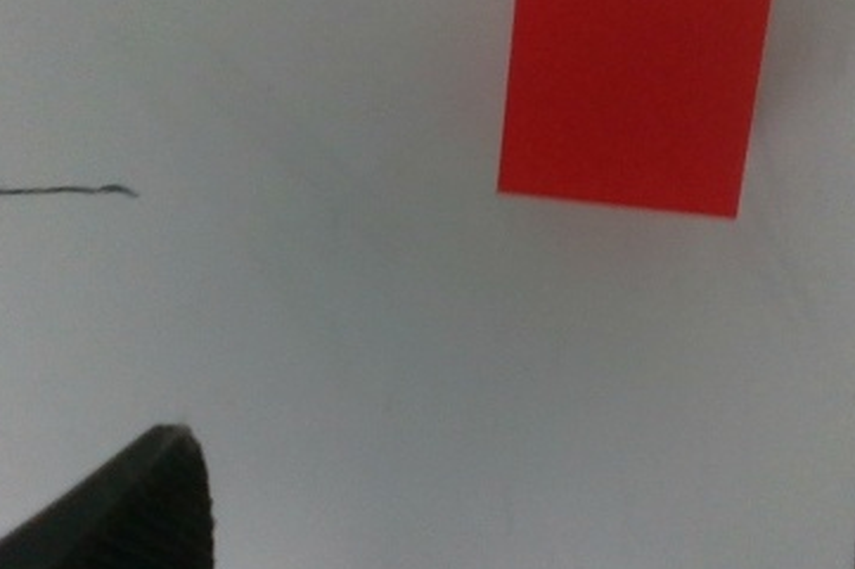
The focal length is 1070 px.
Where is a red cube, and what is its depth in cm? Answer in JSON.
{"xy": [633, 79], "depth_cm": 20.4}
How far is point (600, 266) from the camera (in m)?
0.27
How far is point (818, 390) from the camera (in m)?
0.27
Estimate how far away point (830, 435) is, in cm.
27.1
